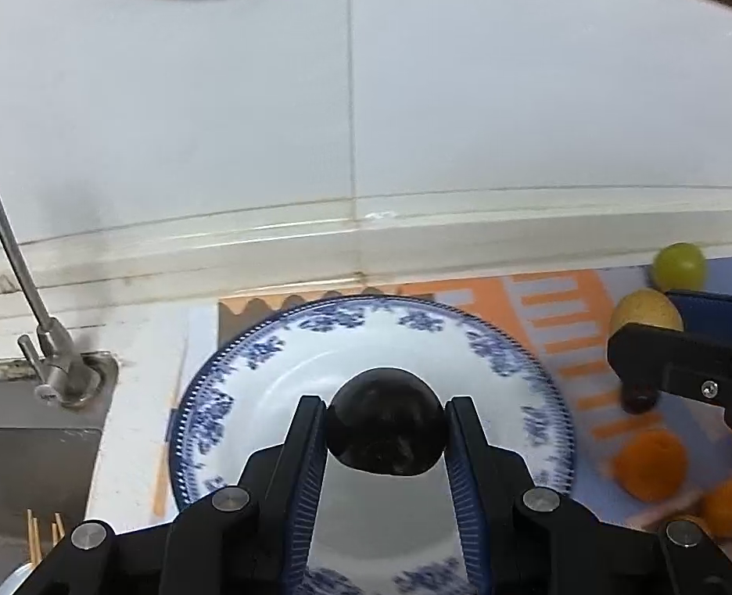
(1) Which of these is closer to the viewer: the blue-patterned plate at [516, 375] or point [415, 429]?
Solution: point [415, 429]
(2) Guess how far point [218, 358] is from the lens. In inches, please. No need to be exact.
Solution: 11 in
(3) How far off is point [440, 528] from whoever took this picture? In inches, please. No need to be exact.
Solution: 8 in
(4) I need to know which of point [167, 8] and point [543, 589] is farther from the camera.
Solution: point [167, 8]
(5) What distance separates point [238, 554] from the camera? In inches, please. No need to be exact.
Solution: 3 in
(6) Tell me if point [170, 552] is beyond 1.4 in from the camera.
Solution: yes
(7) Please estimate how far the blue-patterned plate at [516, 375] lies from point [440, 528]. In inches, please. No need to be exact.
Solution: 4 in
